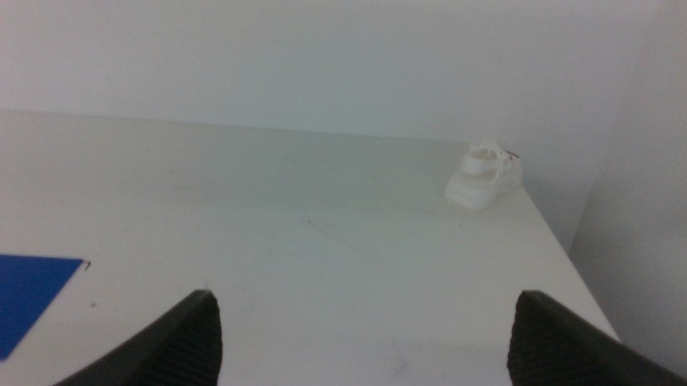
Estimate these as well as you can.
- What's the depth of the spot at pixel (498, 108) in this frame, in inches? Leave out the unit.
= 24.7
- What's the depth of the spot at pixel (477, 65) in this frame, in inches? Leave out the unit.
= 23.7
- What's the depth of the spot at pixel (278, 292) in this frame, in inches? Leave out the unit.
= 14.5
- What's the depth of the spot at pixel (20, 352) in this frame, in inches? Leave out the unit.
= 11.9
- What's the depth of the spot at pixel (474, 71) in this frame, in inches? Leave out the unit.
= 23.8
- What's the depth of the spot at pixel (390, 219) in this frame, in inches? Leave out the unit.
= 18.5
